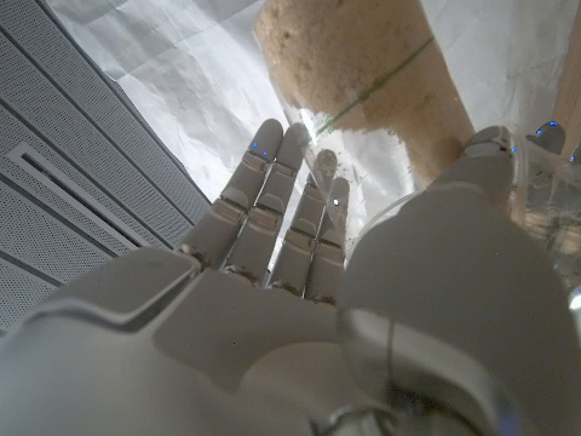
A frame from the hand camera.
How far does the point at (240, 145) lie from the point of view of this shot (cm)?
About 69.8 cm
what is distance between the point at (156, 160) and the point at (70, 53)
I need it in cm.
About 48.4 cm
Estimate the real-world distance between the point at (149, 187) and the point at (240, 145). I need it in cm.
About 90.5 cm
Tell me: the point at (26, 67) or the point at (149, 187), which is nearer the camera?
The point at (26, 67)
I'd like the distance from the camera to the point at (199, 75). I need it in cm.
About 60.1 cm
What's the range from the camera to the point at (70, 53) (cm)?
About 114.6 cm
